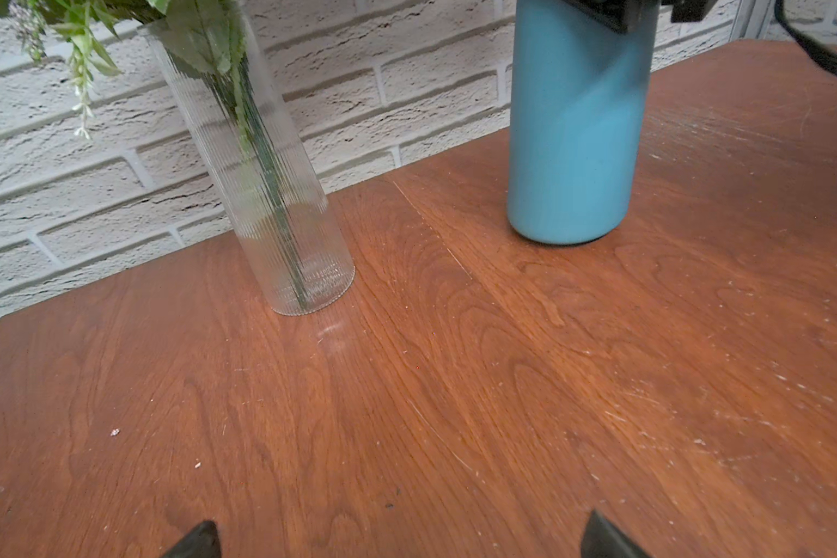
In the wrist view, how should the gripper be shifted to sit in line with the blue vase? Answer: Roughly 12.1 centimetres right and 8.0 centimetres up.
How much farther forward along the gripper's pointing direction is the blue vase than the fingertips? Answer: 22.3 centimetres from the fingertips.
